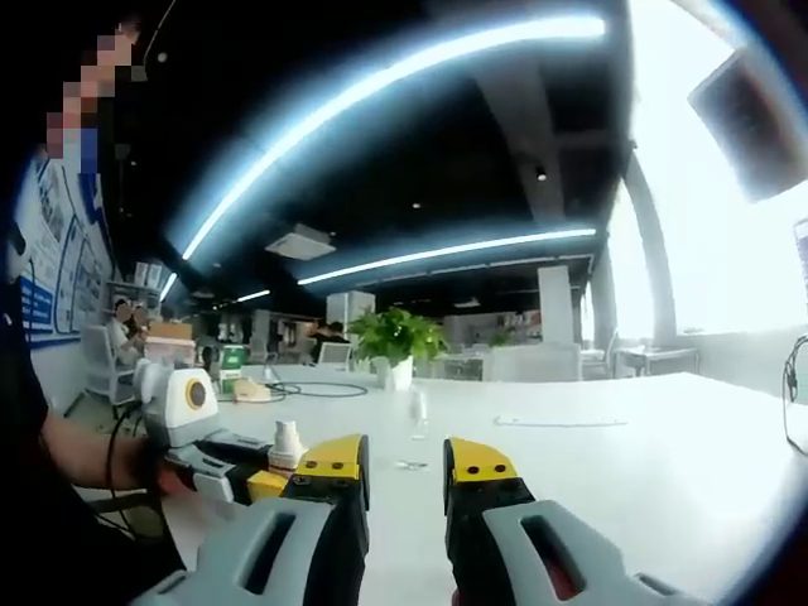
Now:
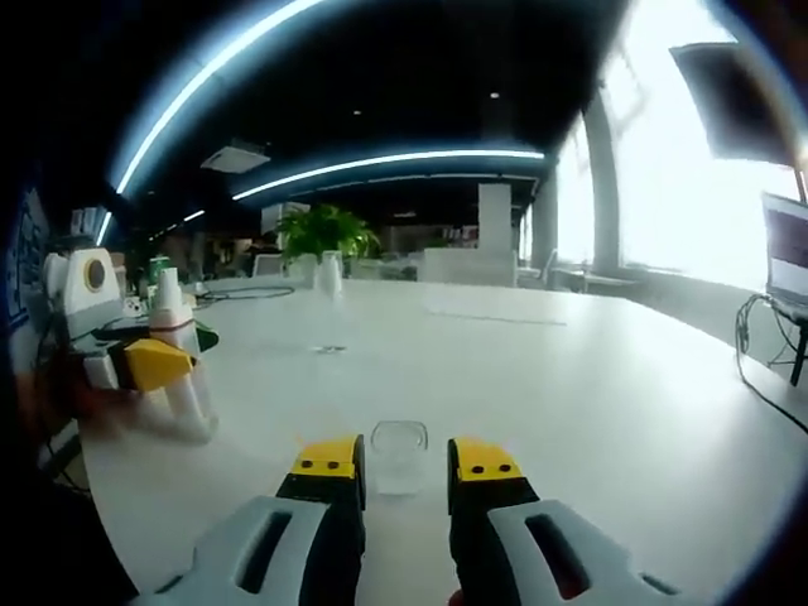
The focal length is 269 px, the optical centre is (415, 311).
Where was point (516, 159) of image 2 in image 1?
[570, 239]
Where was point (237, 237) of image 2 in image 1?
[302, 320]
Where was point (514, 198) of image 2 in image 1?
[572, 278]
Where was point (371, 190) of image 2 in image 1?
[434, 281]
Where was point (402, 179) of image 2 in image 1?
[463, 270]
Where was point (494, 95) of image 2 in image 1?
[541, 177]
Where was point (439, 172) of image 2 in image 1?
[499, 260]
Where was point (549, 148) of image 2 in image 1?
[599, 222]
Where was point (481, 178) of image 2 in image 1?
[539, 262]
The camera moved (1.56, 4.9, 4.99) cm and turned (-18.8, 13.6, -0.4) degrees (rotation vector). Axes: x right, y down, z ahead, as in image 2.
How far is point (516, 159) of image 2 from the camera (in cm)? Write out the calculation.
In image 1: (570, 239)
Lens distortion: too large to triangulate
Depth ≈ 370.4 cm
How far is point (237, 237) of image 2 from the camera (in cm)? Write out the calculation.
In image 1: (302, 320)
Lens distortion: too large to triangulate
Depth ≈ 438.0 cm
